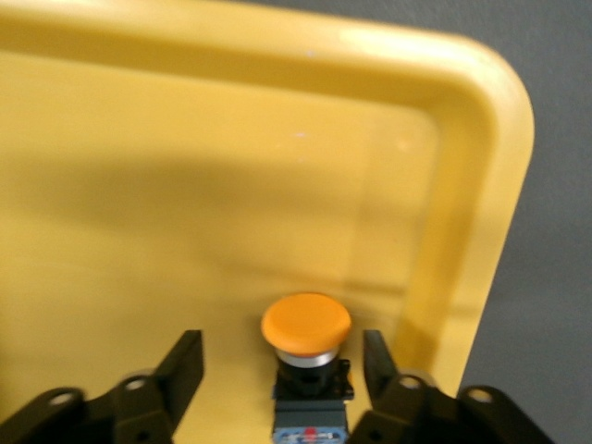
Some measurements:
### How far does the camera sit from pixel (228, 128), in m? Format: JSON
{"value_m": 0.157}

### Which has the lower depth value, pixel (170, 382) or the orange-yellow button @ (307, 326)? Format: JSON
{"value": "pixel (170, 382)"}

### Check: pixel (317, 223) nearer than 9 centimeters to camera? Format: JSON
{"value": false}

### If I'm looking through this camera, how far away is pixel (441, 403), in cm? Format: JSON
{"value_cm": 10.8}

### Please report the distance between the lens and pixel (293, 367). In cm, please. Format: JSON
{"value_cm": 15.3}

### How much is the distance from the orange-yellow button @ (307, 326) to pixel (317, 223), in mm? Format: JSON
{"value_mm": 47}

